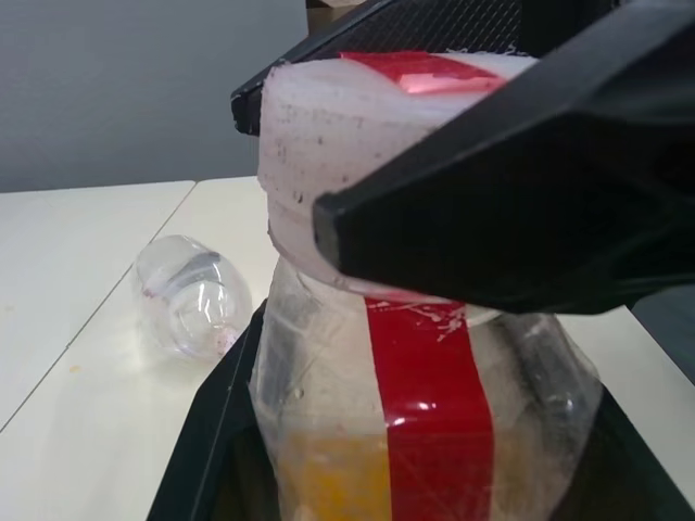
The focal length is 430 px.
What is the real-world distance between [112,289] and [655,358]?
16.27 inches

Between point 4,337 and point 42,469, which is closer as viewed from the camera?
point 42,469

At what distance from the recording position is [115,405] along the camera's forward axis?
0.262 metres

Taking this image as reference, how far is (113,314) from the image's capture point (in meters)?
0.338

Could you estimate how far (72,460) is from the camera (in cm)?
23.1

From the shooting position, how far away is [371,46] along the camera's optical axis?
0.070m

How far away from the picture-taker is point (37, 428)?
0.252 metres

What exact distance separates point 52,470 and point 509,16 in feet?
0.942

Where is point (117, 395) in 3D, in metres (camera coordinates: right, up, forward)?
(-0.146, -0.085, 0.268)

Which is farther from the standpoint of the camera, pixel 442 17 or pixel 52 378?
pixel 52 378

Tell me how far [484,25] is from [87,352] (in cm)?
33.0

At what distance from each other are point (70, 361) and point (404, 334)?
0.318m

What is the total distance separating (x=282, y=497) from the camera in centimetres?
6.2

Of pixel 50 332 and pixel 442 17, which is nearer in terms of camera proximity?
pixel 442 17

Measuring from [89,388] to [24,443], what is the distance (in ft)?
0.142

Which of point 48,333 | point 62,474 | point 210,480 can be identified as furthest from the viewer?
point 48,333

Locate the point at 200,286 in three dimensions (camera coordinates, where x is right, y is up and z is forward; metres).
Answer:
(-0.109, -0.018, 0.314)

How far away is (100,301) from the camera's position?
0.357 meters

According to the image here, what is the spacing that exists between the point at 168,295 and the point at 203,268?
32 mm

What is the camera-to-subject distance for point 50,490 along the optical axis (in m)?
0.218

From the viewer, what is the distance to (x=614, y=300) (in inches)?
2.05

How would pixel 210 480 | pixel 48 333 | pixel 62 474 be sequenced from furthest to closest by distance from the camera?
pixel 48 333 > pixel 62 474 > pixel 210 480

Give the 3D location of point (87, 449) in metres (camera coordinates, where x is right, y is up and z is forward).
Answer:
(-0.146, -0.105, 0.236)
